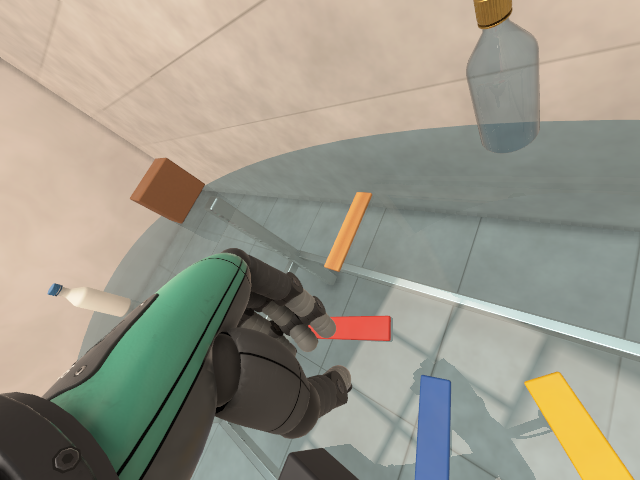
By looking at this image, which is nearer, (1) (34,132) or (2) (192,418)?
(2) (192,418)

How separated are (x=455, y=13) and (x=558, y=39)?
6.75 inches

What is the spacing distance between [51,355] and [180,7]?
8.004 ft

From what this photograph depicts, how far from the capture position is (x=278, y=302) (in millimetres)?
173

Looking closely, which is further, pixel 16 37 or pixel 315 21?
pixel 16 37

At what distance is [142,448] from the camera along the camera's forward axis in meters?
0.060

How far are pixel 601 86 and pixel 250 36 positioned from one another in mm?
757

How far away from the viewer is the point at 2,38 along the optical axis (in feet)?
4.533

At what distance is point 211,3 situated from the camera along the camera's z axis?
68.9 centimetres

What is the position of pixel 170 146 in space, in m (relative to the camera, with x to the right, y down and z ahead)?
(-0.956, -0.598, 1.823)

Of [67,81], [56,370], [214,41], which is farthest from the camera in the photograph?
[56,370]

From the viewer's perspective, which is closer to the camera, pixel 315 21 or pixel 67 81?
pixel 315 21

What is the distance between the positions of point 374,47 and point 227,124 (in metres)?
0.801

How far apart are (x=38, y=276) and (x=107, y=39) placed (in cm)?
171.1

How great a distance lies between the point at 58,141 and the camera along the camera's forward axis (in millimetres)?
1860

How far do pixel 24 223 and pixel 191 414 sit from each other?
8.320ft

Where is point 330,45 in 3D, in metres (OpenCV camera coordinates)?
(0.024, -0.449, 0.658)

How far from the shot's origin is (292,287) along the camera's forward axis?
0.555ft

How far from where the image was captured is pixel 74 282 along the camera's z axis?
80.13 inches

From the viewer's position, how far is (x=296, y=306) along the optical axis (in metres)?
0.177

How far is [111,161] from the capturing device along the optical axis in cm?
207.9

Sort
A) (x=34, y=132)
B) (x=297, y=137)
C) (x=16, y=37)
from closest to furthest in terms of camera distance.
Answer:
1. (x=297, y=137)
2. (x=16, y=37)
3. (x=34, y=132)

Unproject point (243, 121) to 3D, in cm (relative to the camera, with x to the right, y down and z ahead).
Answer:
(-30.7, -47.6, 114.4)
